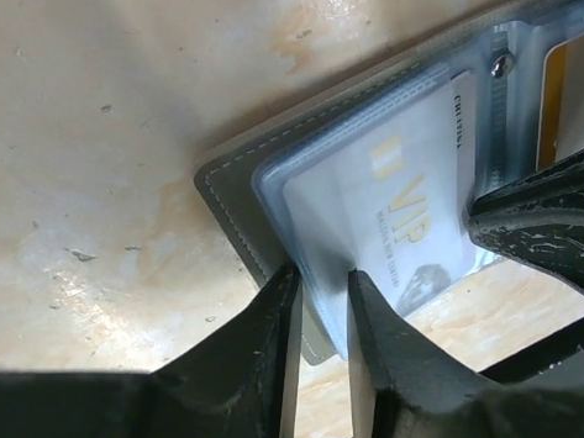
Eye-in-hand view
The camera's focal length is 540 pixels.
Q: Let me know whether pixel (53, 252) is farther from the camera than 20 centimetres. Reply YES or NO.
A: NO
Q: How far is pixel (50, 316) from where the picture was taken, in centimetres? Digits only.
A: 14.0
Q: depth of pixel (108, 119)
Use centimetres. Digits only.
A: 11.0
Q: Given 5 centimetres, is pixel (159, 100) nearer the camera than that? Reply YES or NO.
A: NO
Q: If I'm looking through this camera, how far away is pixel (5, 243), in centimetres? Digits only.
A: 12.2
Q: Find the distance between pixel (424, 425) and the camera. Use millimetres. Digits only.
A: 43
